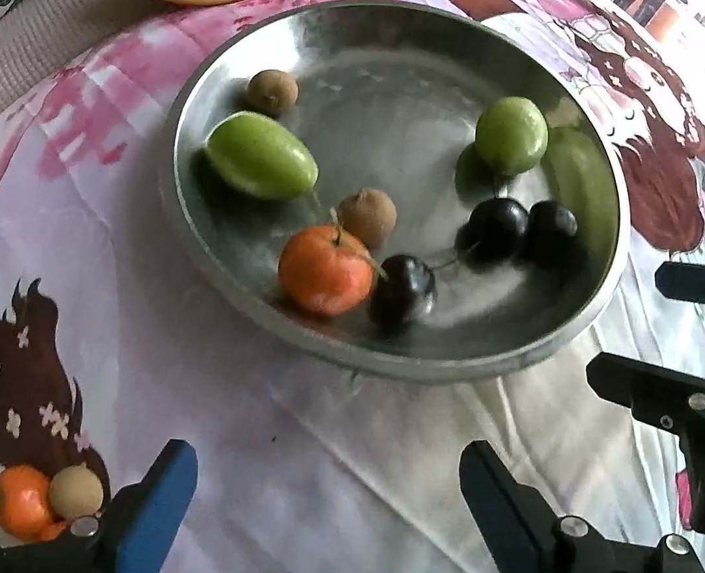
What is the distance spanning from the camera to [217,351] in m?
0.165

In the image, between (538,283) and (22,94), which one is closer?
(538,283)

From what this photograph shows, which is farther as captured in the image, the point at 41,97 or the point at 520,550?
the point at 41,97

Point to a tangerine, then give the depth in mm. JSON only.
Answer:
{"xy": [325, 278], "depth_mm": 153}

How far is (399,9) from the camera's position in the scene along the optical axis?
0.219 m

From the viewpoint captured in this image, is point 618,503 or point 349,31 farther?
point 349,31

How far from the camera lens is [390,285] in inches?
6.55

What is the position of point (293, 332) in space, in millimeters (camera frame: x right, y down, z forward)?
(-21, 16, 141)

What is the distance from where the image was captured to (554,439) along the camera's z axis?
0.166m

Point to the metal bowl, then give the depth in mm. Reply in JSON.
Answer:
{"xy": [459, 359], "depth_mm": 143}

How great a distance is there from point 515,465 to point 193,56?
30.1cm

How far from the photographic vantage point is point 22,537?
109mm

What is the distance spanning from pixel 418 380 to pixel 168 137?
155 mm

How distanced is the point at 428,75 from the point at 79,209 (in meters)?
0.225

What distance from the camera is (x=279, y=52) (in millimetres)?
213

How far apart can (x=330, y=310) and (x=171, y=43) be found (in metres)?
0.228

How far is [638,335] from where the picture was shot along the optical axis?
191 mm

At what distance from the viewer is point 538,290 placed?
0.614 ft

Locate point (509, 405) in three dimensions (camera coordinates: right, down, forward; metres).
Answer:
(0.073, 0.053, 0.169)
